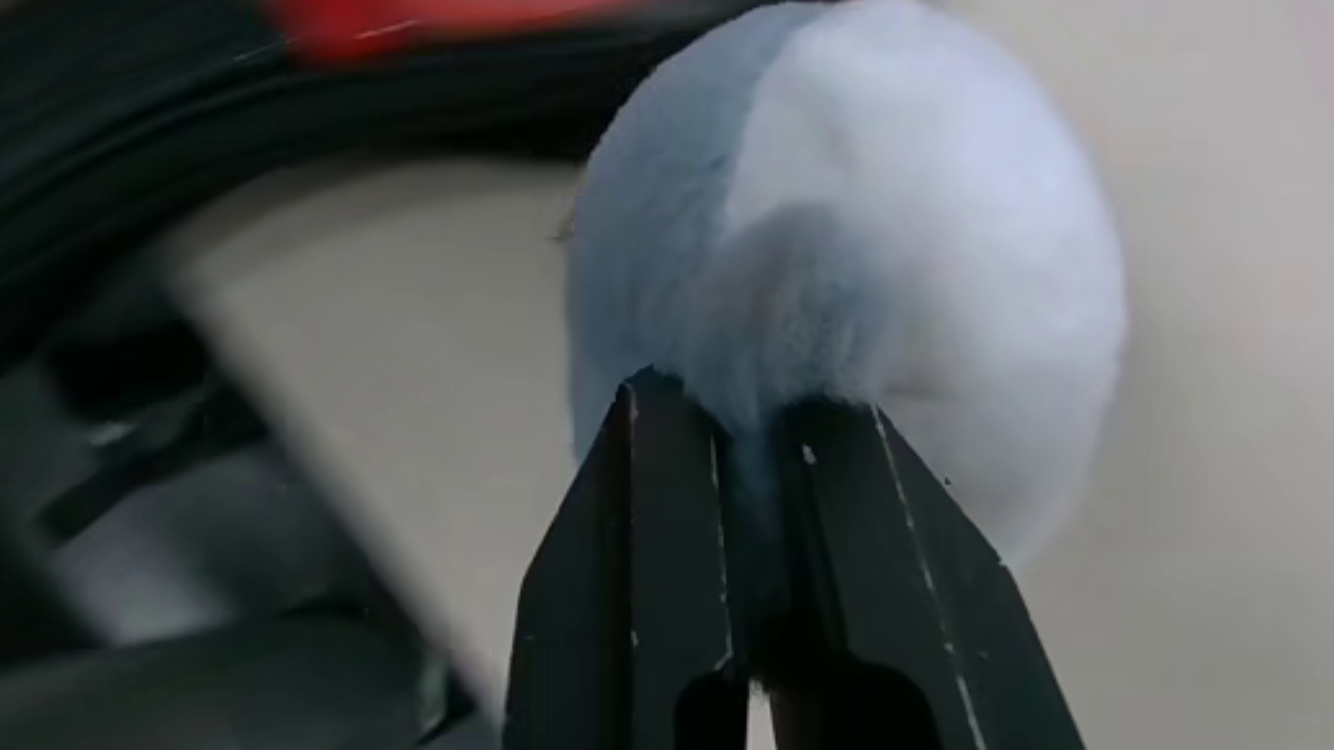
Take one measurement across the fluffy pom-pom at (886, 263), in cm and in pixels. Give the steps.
Physical size ≈ 5.8 cm
Endpoints: (576, 191), (1126, 319)
Apparent size = √((1126 − 576)² + (319 − 191)²) = 565 px
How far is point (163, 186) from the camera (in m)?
0.183
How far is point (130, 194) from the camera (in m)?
0.182
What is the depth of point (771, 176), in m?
0.093
